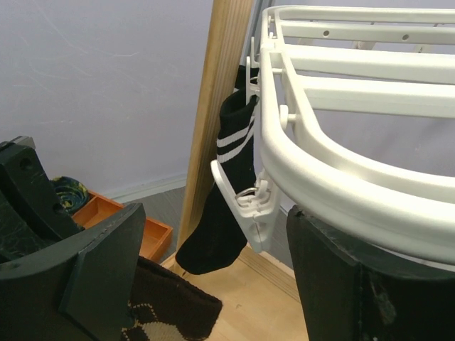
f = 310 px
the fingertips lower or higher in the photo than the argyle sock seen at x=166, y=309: higher
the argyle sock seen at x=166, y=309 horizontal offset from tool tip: left by 1 inch
